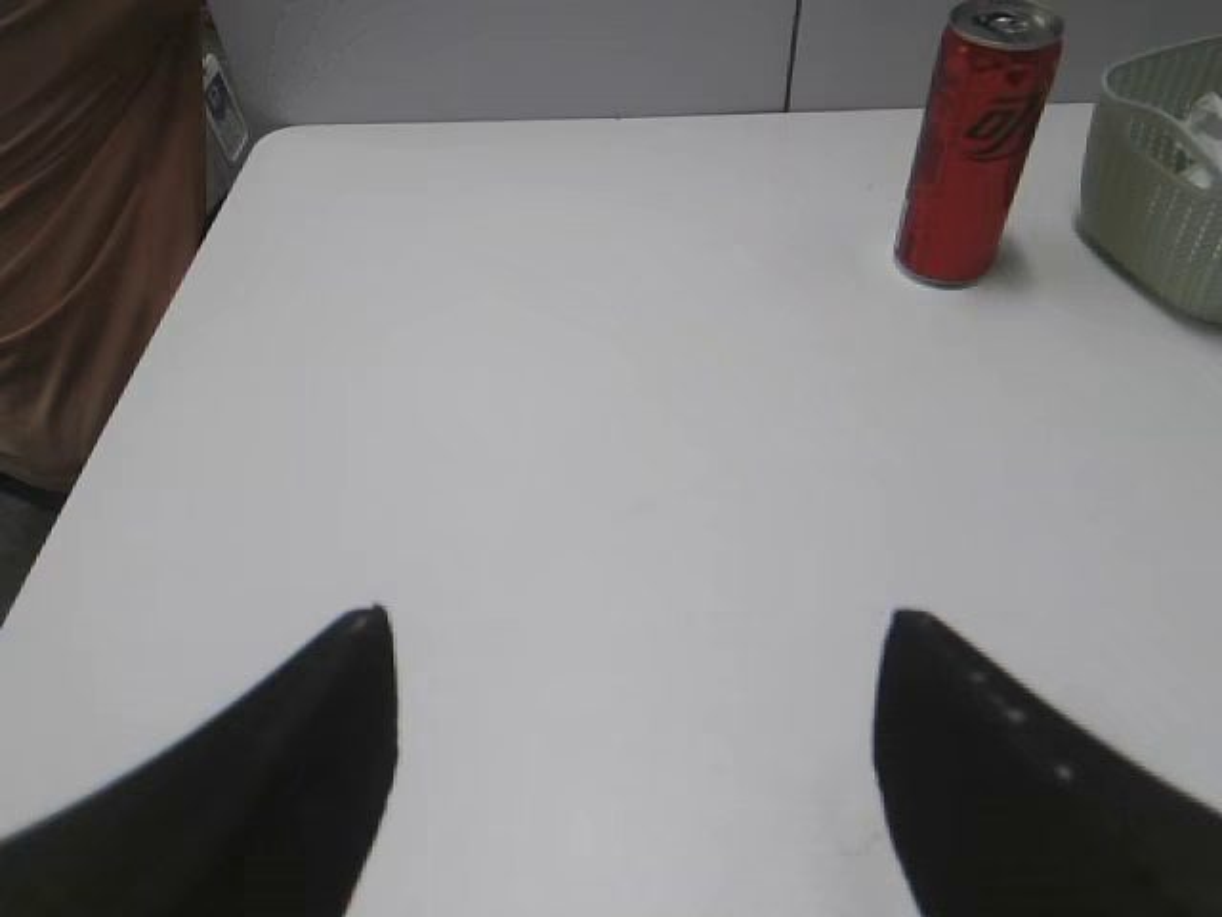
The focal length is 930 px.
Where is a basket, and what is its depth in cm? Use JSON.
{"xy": [1152, 220], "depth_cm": 49.4}
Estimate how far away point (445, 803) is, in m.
0.340
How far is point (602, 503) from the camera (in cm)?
43.2
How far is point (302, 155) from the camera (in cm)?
65.3
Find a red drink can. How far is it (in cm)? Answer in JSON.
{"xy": [999, 52], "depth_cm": 43.6}
